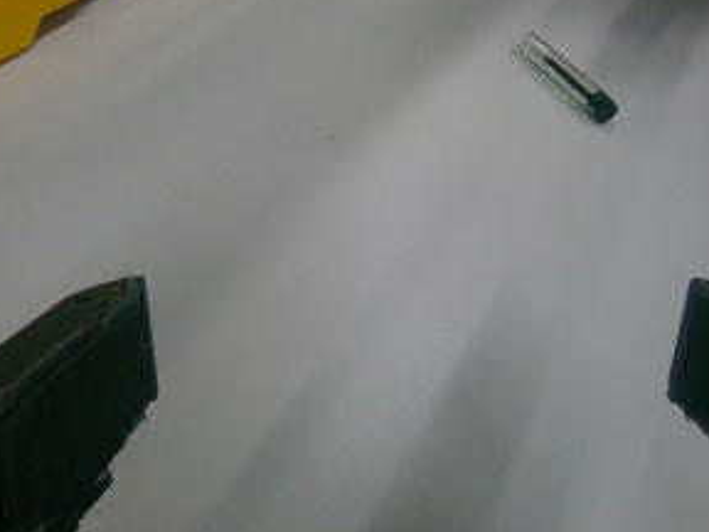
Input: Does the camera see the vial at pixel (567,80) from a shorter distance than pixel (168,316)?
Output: nope
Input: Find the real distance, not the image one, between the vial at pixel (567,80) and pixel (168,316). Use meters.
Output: I'd say 0.186 meters.
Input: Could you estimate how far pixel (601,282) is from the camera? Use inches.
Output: The camera is 6.9 inches from pixel (601,282).
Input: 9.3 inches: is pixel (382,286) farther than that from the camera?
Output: nope
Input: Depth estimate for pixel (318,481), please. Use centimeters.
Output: About 13.3 centimeters from the camera.
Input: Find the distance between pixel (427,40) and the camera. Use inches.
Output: Its depth is about 9.3 inches.
